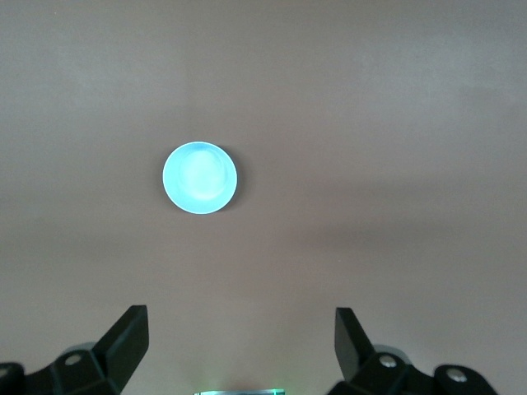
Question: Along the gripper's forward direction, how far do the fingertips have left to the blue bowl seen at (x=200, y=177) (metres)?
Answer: roughly 0.40 metres

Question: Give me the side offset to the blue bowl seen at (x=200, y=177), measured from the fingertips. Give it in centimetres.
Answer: 10 centimetres left

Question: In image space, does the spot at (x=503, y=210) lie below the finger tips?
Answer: no

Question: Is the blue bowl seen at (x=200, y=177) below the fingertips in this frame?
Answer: no

